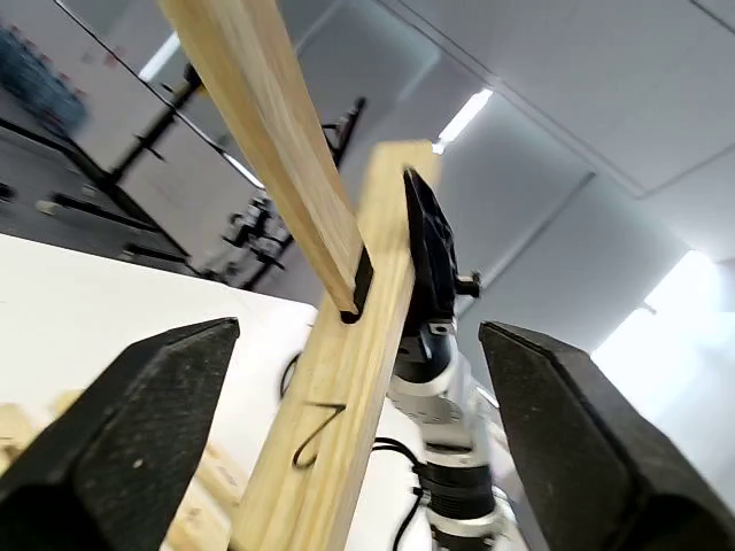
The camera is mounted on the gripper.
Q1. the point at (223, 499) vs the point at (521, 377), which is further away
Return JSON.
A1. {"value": "point at (223, 499)"}

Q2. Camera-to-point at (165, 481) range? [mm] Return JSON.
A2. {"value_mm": 60}

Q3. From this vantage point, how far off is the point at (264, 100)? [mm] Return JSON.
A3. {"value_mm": 84}

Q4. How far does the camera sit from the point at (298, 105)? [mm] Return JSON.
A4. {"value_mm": 96}

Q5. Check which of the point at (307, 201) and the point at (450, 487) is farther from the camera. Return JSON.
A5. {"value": "point at (450, 487)"}

